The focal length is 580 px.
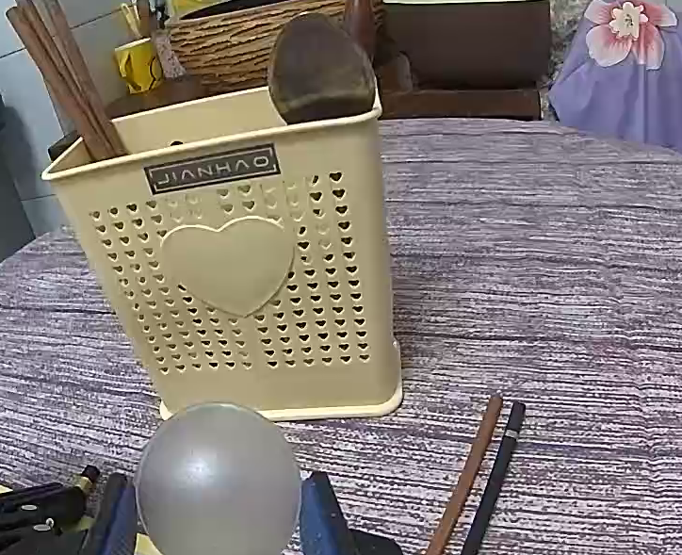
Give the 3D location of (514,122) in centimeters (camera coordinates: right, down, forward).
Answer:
(19.5, -17.1, 60.4)

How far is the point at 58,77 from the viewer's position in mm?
249

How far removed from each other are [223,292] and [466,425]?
0.443 ft

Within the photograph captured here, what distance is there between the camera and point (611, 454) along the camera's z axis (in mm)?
247

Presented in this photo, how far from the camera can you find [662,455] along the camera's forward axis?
9.43 inches

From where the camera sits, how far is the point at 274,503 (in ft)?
0.384

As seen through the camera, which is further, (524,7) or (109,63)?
(109,63)

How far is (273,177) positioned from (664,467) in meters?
0.220

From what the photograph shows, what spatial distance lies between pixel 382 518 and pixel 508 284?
0.188m

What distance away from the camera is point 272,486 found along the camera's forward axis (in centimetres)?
11.9

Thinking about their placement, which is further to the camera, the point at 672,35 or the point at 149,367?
the point at 672,35

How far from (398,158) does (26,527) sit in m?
0.470

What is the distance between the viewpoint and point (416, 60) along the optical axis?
0.766 m

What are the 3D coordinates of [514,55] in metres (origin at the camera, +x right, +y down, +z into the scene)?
(0.243, -0.297, 0.716)

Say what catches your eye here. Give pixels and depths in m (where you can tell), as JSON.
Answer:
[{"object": "wooden spoon", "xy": [320, 64]}, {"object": "grey metal spoon", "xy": [219, 488], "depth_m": 0.114}]

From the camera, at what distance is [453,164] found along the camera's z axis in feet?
1.754

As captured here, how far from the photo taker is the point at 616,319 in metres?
0.326

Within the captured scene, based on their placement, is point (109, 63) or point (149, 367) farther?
point (109, 63)
